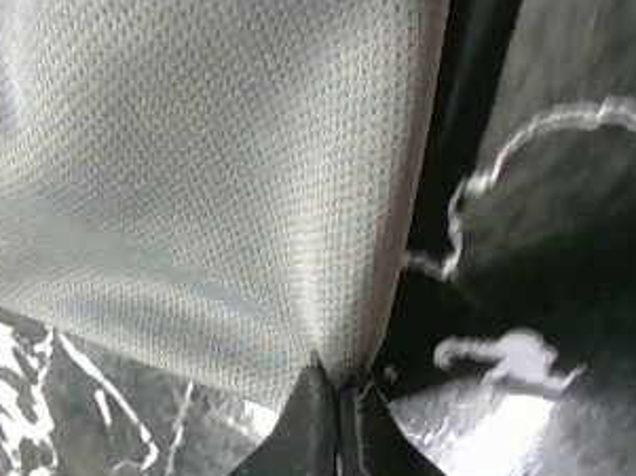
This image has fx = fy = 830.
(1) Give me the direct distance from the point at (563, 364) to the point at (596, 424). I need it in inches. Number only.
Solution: 0.5
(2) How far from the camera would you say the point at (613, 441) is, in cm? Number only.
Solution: 12.5
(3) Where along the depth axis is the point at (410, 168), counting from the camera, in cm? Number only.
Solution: 11.5
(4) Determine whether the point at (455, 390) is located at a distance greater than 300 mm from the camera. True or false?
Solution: false
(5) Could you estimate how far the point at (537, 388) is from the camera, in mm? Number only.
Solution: 128
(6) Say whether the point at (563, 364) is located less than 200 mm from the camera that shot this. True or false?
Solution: true
